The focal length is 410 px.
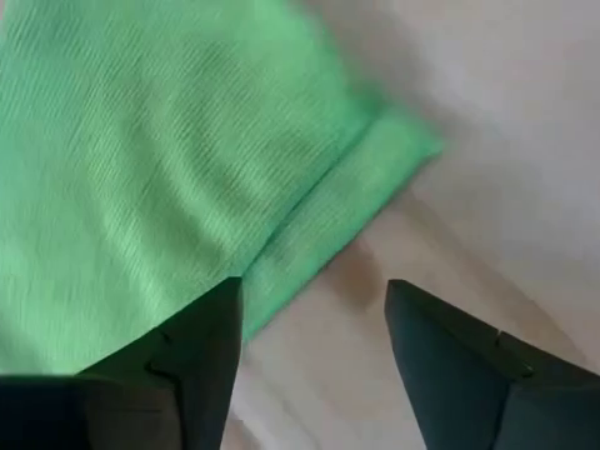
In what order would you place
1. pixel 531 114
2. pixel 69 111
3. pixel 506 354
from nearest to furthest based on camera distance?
pixel 506 354
pixel 531 114
pixel 69 111

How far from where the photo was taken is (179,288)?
138 millimetres

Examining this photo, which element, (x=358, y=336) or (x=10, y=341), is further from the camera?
(x=10, y=341)

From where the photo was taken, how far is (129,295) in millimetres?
144

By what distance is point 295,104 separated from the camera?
0.12 metres

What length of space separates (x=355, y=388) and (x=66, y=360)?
0.365 ft

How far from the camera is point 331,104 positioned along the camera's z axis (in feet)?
0.40

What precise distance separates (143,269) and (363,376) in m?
0.08

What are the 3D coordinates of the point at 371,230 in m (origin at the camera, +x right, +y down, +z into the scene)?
(0.021, 0.002, 0.120)

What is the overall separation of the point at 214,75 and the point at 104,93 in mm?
44

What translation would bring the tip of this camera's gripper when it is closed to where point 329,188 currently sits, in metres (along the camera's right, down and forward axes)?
(0.003, -0.031, 0.014)

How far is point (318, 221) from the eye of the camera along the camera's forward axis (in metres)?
0.12

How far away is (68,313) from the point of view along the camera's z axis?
0.15 metres

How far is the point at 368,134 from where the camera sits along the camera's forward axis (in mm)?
120

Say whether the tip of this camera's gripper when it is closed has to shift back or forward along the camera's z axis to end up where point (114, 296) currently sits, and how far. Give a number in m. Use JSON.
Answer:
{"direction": "forward", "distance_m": 0.036}

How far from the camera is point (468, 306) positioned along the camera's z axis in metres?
0.11

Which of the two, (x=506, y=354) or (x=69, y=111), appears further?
(x=69, y=111)

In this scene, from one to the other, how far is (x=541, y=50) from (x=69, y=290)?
0.17m

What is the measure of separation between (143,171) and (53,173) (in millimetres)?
41

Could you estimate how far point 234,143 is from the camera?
131mm

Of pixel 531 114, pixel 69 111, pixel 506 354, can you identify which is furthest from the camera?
pixel 69 111

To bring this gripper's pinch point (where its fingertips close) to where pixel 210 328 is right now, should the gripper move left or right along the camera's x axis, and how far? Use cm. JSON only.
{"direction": "left", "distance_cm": 2.3}

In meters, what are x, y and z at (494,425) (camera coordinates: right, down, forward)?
(0.030, 0.031, 0.064)

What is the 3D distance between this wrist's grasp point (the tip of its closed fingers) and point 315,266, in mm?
17

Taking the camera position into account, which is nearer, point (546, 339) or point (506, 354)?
point (506, 354)

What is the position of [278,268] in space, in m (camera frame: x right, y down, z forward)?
(-0.007, 0.014, 0.128)
